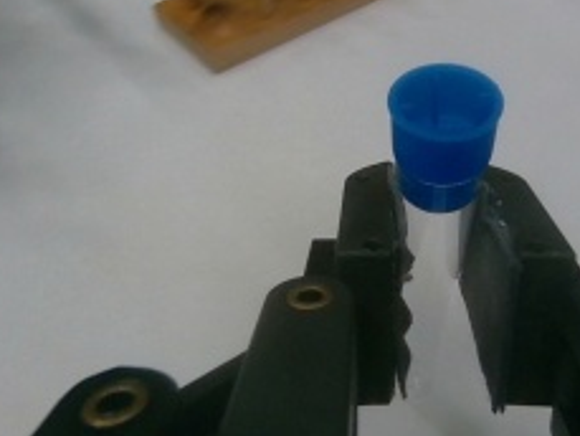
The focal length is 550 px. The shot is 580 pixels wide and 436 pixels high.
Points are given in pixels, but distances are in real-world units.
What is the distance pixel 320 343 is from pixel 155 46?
31.2 cm

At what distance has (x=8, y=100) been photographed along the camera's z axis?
317 mm

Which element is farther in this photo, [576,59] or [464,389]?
[576,59]

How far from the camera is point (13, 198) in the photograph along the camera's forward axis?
0.892ft

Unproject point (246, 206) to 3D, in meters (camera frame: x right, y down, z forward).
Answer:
(-0.018, -0.006, 0.256)

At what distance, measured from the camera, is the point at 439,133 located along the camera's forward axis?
0.068m

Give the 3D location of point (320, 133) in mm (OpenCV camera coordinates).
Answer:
(16, -44, 282)

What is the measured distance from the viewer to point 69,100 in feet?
1.029

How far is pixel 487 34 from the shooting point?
0.325 meters

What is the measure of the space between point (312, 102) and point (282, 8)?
0.241 feet

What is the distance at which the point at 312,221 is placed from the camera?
0.247 metres

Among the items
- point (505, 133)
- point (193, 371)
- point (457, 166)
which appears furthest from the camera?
point (505, 133)

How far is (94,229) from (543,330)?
218 mm

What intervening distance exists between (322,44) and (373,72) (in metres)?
0.041

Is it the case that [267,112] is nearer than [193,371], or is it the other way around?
[193,371]

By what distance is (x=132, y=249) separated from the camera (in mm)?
247

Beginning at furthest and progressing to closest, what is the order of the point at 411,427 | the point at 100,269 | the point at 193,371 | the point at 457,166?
1. the point at 100,269
2. the point at 193,371
3. the point at 411,427
4. the point at 457,166

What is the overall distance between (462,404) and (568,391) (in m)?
0.130

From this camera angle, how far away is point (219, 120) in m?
0.294

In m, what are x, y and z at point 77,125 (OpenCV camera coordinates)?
(-0.108, -0.048, 0.300)

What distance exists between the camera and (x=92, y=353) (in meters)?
0.219

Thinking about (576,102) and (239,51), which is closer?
(576,102)

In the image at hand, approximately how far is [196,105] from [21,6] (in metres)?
0.165
